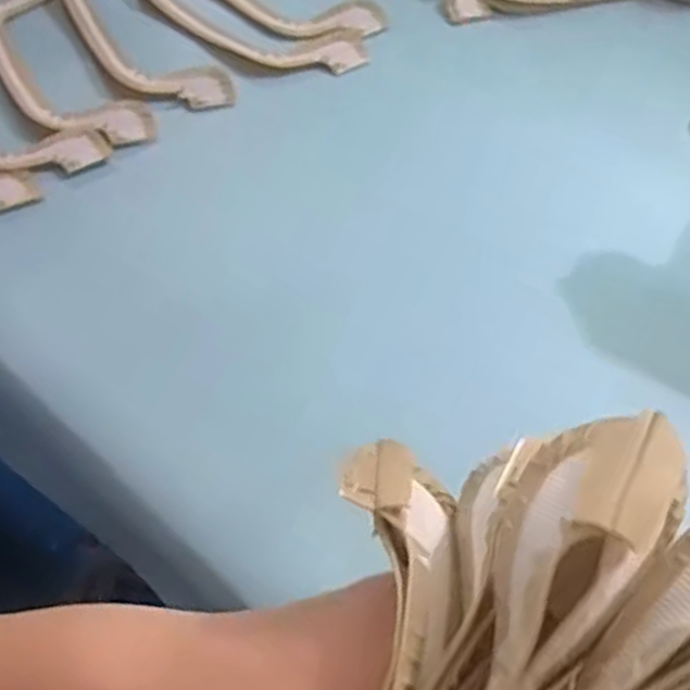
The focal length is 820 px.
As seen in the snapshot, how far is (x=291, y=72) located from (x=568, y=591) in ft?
1.872

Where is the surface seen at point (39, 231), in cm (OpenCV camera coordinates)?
(-21.3, -7.9, 55.1)

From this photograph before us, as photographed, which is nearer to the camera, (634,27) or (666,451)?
(666,451)

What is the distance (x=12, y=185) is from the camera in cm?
57.5

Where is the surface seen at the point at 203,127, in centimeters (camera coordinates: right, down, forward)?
(-11.0, -16.8, 62.8)

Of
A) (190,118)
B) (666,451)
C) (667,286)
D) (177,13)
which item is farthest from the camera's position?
(177,13)

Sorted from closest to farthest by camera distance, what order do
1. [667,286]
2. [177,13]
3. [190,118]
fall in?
[667,286]
[190,118]
[177,13]

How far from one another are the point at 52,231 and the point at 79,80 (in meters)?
0.161

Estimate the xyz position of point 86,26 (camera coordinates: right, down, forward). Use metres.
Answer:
(-0.225, -0.277, 0.696)

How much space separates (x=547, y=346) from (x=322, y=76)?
0.296 metres

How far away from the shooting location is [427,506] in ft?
0.736

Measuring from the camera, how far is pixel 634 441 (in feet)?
0.636

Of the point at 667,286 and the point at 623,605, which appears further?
the point at 667,286

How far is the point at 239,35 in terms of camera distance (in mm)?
686

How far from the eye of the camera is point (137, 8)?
0.714 m

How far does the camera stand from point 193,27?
27.05 inches

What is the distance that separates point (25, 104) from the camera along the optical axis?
620 millimetres

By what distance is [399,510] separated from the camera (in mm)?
218

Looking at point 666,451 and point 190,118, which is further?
point 190,118

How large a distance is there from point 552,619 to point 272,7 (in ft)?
2.139

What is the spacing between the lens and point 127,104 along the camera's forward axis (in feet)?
2.062

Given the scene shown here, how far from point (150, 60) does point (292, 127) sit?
141 mm
